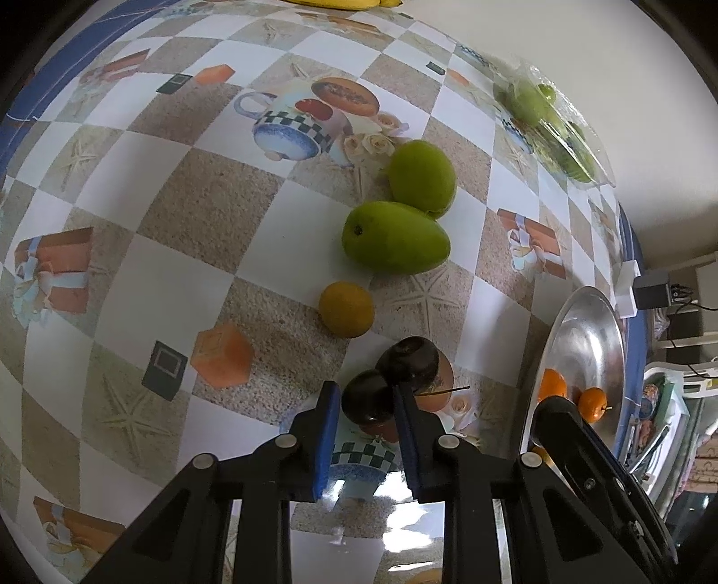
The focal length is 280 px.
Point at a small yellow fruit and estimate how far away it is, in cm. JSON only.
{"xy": [345, 303], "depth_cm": 12.1}
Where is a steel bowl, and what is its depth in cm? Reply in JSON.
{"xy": [584, 345], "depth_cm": 22.3}
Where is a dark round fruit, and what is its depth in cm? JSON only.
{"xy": [367, 402], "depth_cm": 12.2}
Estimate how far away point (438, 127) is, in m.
0.181
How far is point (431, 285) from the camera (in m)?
0.162
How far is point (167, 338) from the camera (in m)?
0.109
